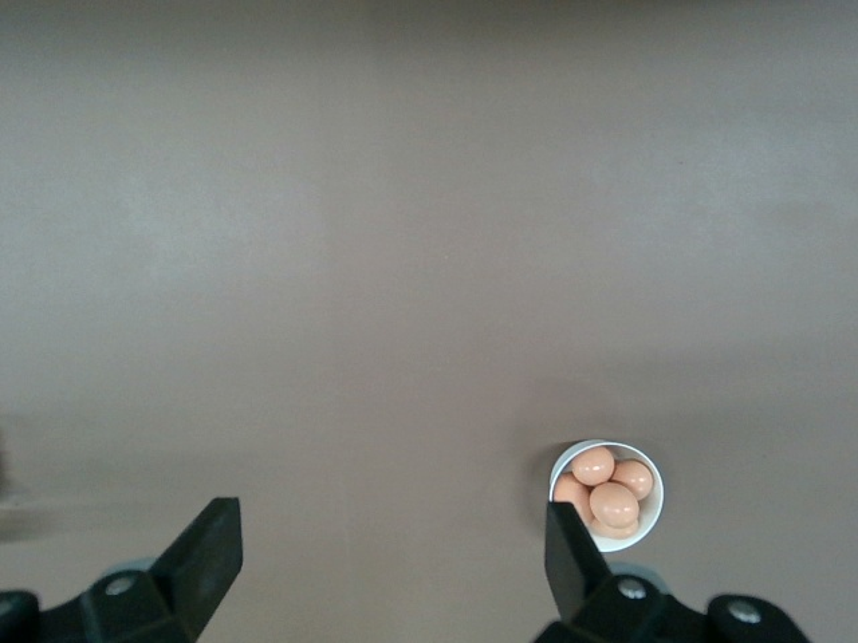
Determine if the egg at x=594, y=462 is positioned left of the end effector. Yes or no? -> no
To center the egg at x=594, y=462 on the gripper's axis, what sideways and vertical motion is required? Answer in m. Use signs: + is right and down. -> 0.180, 0.124
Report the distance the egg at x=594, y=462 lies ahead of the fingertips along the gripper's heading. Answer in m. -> 0.351
